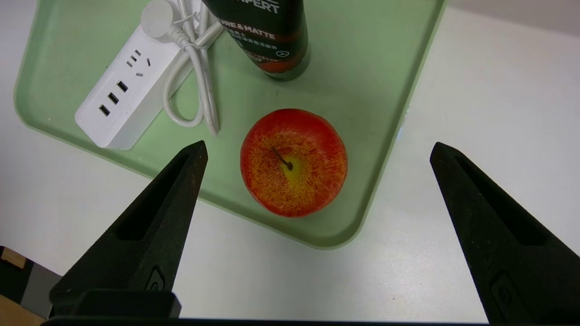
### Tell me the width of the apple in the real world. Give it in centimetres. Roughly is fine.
7cm

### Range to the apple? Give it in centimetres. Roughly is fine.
20cm

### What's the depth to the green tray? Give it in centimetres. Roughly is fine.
25cm

